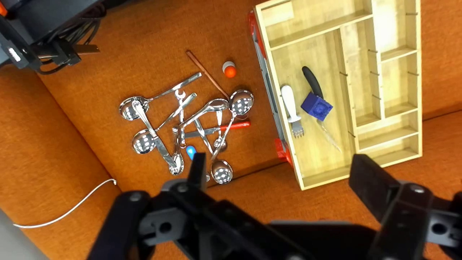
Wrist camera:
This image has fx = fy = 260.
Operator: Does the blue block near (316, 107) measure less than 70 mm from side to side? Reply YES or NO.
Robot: YES
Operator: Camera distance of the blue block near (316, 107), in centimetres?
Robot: Roughly 53.1 cm.
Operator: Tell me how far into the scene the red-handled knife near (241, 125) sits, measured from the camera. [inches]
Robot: About 28.2 in from the camera.
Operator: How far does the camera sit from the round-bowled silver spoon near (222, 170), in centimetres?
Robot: Somewhere near 78.0 cm.
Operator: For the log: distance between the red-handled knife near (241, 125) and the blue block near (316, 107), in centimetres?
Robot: ~23.6 cm
